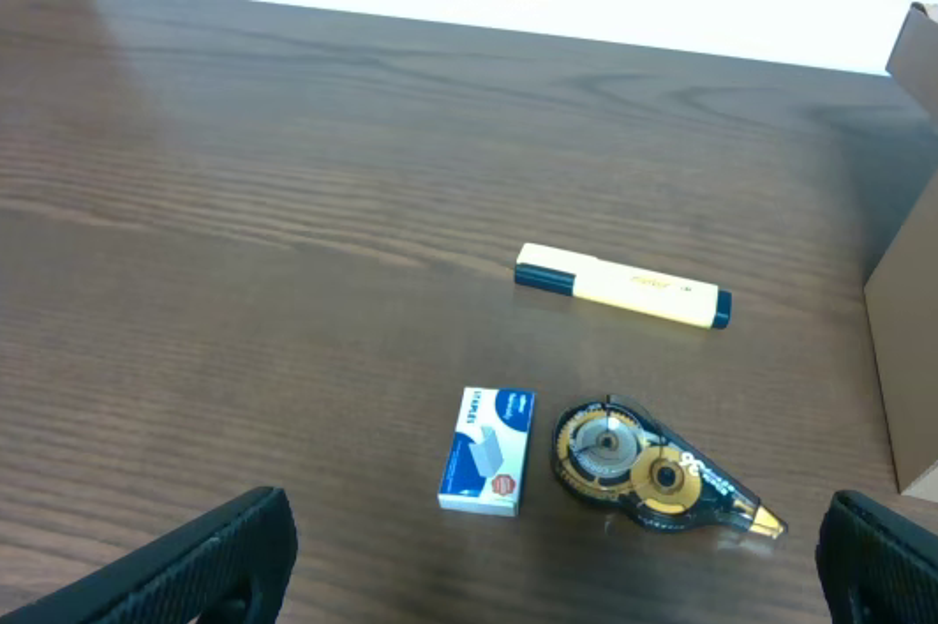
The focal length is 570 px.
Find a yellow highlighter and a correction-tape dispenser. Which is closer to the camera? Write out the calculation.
Yellow highlighter: pixel (623, 289), depth ≈ 30.5 cm
Correction-tape dispenser: pixel (655, 473), depth ≈ 23.1 cm
Compare the depths: 23.1 < 30.5
Closer to the camera: correction-tape dispenser
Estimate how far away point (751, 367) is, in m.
0.29
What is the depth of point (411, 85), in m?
0.47
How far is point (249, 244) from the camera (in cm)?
32.6
